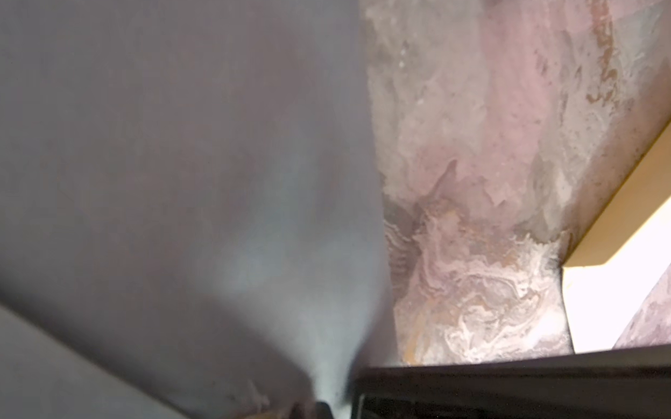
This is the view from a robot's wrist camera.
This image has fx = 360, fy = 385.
The z-distance from the camera to the spot at pixel (292,50) is 69 millimeters.
Between the spot at pixel (135,179) and the spot at pixel (162,82), the distance is 16 millimeters.
The direct distance between the spot at pixel (283,270) and the spot at pixel (292,50) works out to 43 millimeters.
